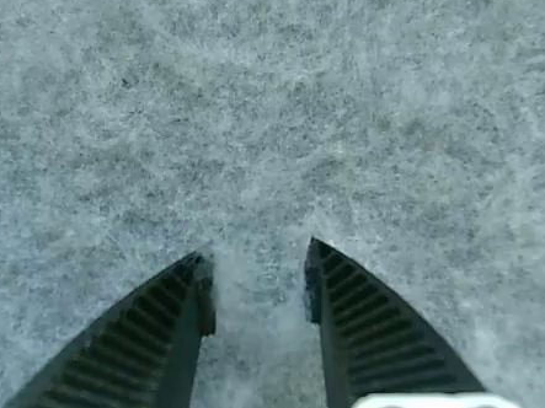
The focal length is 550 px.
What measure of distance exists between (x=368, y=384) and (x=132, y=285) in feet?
0.202

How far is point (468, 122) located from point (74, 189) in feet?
0.308

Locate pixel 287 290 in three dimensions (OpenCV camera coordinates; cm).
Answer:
(0.3, 2.0, 12.9)

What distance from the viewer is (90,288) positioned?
5.09 inches

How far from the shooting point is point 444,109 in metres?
0.131

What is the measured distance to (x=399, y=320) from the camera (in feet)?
0.348

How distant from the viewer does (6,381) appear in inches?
5.06

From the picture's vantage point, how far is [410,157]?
0.130m

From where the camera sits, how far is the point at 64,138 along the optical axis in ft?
0.431

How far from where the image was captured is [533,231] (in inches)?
5.08

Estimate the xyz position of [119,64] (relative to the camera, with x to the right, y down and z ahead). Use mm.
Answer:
(-37, -34, 132)

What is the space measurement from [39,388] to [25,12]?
0.307 feet

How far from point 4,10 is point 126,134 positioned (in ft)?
0.145

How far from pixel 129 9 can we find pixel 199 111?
3.1cm

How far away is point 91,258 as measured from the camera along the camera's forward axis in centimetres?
13.0

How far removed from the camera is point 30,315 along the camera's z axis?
129 mm

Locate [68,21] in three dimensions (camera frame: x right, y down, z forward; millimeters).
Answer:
(-50, -45, 133)

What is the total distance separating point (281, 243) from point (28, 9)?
8.5cm
